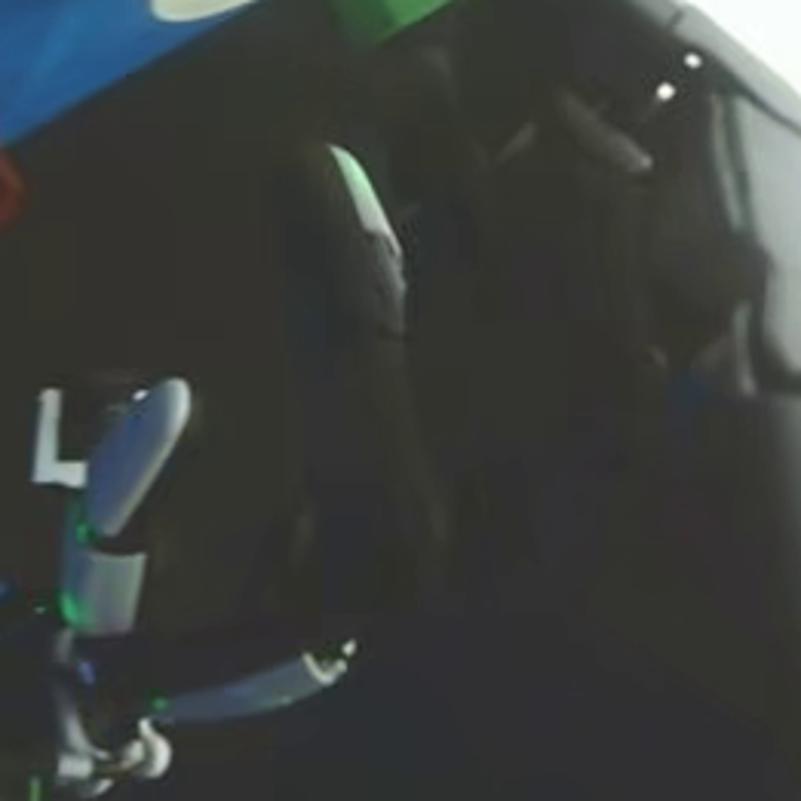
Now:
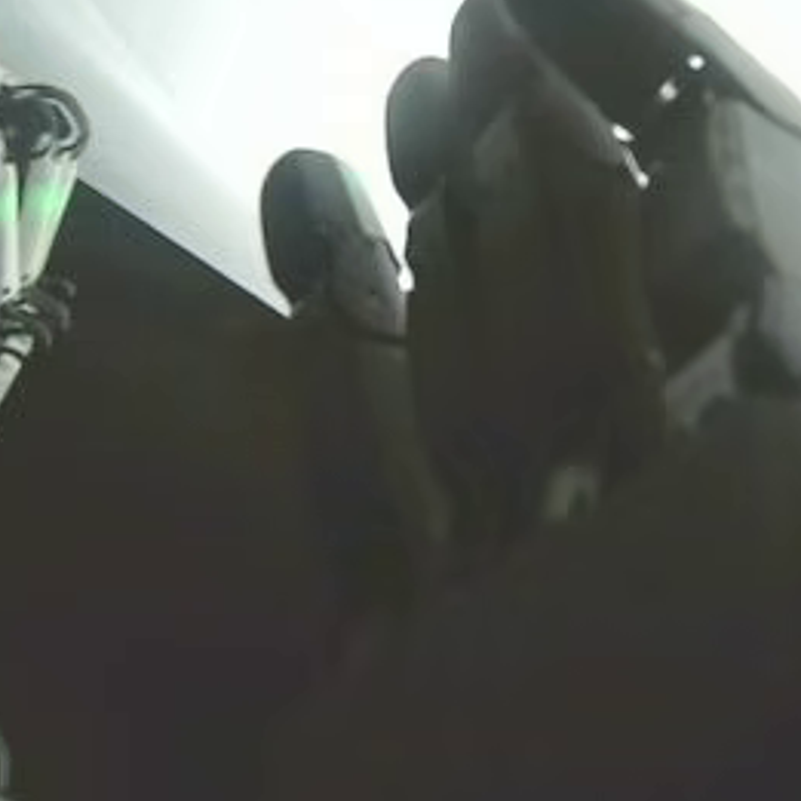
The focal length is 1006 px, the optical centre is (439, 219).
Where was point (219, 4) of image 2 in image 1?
out of view
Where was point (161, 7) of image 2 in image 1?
out of view
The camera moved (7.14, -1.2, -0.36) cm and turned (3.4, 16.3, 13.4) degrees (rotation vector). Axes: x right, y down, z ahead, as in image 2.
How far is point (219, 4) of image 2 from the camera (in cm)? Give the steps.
In image 1: out of view, so can't triangulate
Estimated depth: about 46.9 cm
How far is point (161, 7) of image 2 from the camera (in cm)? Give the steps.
In image 1: out of view, so can't triangulate
Estimated depth: about 48.1 cm
